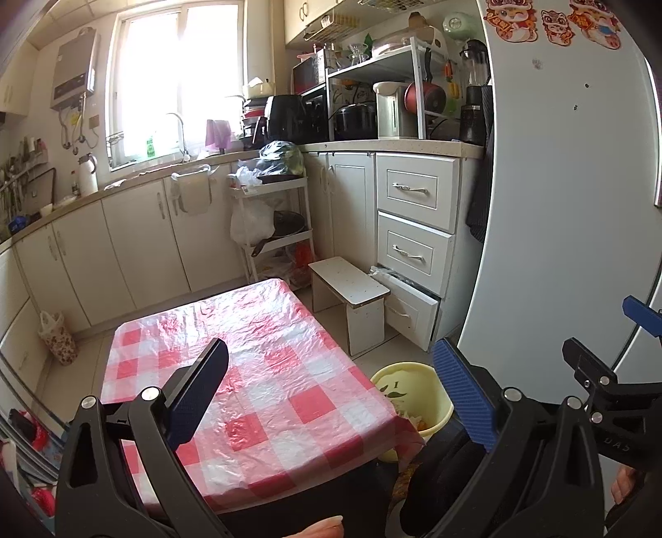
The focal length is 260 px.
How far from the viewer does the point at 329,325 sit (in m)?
1.138

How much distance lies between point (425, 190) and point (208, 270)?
3.798 feet

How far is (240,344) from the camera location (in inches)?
18.38

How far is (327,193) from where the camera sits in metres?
1.162

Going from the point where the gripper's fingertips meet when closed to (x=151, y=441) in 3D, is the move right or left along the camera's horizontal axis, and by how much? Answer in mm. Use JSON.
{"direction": "left", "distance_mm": 48}

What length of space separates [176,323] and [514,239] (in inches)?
29.50

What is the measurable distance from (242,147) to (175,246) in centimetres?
85.7

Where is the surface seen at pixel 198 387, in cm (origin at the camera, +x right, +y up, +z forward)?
(-5.0, -4.5, 8.0)

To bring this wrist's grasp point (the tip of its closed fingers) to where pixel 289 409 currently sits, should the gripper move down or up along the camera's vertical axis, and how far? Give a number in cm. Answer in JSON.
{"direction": "down", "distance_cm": 17.3}

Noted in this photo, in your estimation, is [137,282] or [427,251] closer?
[427,251]

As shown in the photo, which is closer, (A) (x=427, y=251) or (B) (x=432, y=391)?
(B) (x=432, y=391)

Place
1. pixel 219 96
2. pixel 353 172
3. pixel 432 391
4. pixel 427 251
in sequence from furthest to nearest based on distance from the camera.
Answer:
1. pixel 219 96
2. pixel 353 172
3. pixel 427 251
4. pixel 432 391

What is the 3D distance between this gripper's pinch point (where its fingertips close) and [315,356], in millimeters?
327

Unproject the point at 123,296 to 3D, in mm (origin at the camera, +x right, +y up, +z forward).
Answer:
(-1152, -153, 1073)

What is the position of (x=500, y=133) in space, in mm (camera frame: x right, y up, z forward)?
(309, 245, 339)

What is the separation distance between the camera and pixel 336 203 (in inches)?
44.58

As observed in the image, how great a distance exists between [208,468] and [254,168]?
1.161 metres

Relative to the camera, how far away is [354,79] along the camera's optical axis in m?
1.148

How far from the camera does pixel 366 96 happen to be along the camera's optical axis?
1.288 metres

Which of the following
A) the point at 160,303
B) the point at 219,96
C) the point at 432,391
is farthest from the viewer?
the point at 219,96

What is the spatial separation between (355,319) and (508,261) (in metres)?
0.596

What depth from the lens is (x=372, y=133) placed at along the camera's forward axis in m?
1.137

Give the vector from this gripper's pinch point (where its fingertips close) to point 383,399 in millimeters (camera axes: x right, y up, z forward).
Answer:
(80, -158, 205)

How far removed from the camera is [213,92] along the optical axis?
1.380 meters

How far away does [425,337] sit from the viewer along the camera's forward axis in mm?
829

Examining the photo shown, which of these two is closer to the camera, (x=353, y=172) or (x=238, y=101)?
(x=353, y=172)
